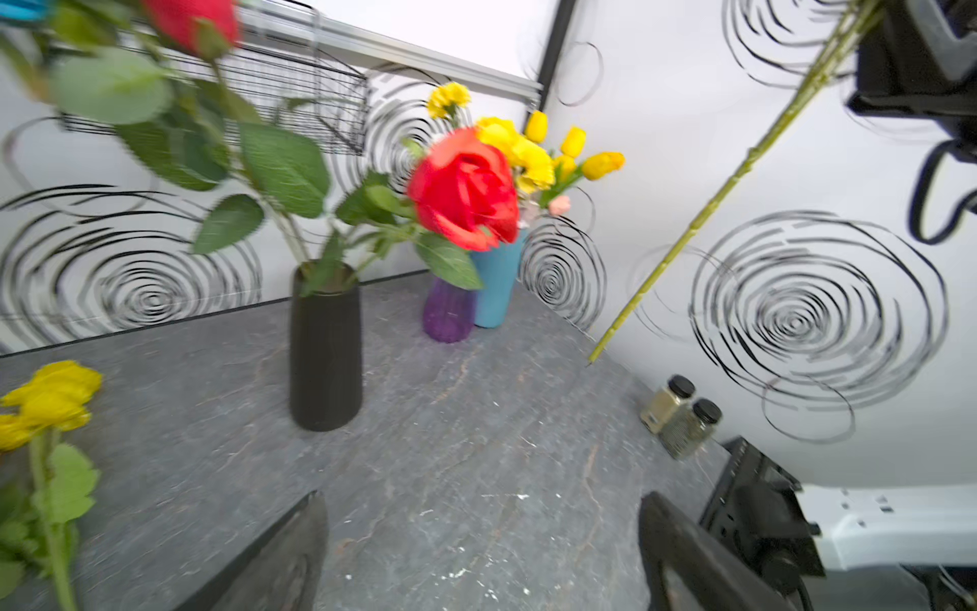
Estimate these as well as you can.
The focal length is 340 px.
The axial distance from the jaws to the black vase is 26 cm.
Compared with the fingertips, the fuzzy green stem at (x=850, y=36) sits off to the side by 20 cm to the right.
Ignoring sideways offset, the fuzzy green stem at (x=850, y=36) is ahead of the fingertips along the gripper's pointing direction by 17 cm.
Horizontally, the black vase is offset from the gripper to the left.
In the gripper frame, the fuzzy green stem at (x=850, y=36)'s up/down displacement from the approach line is 13 cm up.
